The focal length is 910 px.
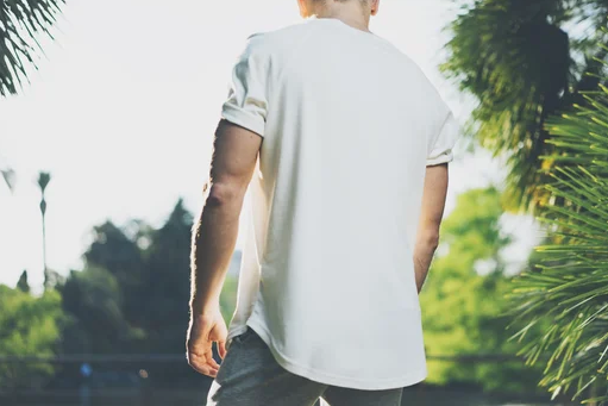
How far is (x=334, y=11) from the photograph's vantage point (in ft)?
5.31

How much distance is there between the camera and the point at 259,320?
149 centimetres

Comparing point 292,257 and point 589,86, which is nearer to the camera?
point 292,257

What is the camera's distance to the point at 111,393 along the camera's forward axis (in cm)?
3414

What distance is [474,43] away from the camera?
4.85 m

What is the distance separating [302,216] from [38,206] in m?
30.3

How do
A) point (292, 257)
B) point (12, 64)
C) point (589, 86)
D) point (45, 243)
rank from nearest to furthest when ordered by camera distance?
point (292, 257) < point (12, 64) < point (589, 86) < point (45, 243)

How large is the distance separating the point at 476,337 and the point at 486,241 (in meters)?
4.18

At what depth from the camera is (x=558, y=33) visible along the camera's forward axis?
4.72 metres

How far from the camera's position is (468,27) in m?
4.82

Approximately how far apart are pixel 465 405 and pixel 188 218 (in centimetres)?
1558

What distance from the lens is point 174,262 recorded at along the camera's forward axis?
136 feet

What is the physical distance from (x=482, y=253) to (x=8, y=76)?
36551 mm

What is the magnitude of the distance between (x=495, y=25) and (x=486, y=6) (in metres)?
0.13

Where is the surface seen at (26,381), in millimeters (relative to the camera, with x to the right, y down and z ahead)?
(-9312, 5996, 30829)

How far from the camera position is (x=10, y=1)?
10.2 ft

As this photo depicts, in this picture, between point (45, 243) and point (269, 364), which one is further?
point (45, 243)

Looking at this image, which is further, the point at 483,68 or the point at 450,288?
the point at 450,288

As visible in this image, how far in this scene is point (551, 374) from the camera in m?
3.08

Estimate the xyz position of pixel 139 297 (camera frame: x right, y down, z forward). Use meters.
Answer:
(-7.28, 4.17, 40.62)

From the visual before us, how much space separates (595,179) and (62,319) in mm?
31771

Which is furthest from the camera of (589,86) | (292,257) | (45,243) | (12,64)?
(45,243)

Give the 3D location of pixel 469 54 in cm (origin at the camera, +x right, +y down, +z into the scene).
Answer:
(88, -79, 485)
